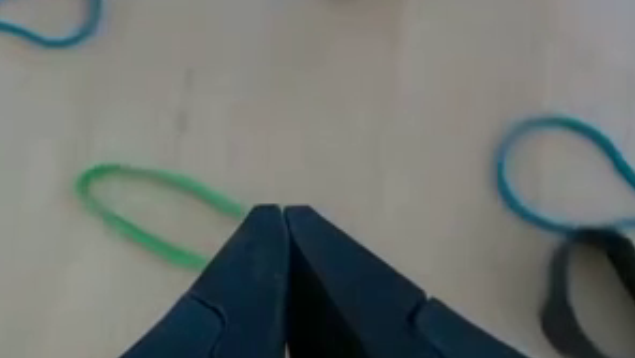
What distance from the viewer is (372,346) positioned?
6.7 cm

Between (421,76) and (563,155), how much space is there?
1.95 inches

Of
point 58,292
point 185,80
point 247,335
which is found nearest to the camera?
point 247,335

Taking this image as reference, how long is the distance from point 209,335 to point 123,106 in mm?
170

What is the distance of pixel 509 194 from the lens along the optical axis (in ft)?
0.746

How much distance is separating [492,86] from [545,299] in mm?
67

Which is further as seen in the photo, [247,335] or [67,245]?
[67,245]

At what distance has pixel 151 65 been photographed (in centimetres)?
22.6

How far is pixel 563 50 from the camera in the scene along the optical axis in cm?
24.2

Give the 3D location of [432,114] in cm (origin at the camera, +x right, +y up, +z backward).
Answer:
(3.6, 2.1, -23.2)

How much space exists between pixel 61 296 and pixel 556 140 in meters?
0.162

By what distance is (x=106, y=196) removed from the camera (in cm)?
21.5

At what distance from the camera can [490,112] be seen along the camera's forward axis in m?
0.235

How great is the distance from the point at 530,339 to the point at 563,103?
75 millimetres

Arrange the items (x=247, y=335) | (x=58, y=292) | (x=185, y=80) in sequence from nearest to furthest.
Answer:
(x=247, y=335) < (x=58, y=292) < (x=185, y=80)

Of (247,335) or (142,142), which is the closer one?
(247,335)

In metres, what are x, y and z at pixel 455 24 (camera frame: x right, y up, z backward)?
(0.045, 0.052, -0.241)

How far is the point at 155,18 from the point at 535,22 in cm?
12.8

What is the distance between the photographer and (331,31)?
9.28 inches

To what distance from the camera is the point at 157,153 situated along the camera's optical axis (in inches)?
8.64

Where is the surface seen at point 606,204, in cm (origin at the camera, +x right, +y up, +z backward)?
(8.6, -0.7, -23.1)

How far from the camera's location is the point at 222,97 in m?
0.226

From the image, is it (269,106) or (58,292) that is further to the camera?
(269,106)
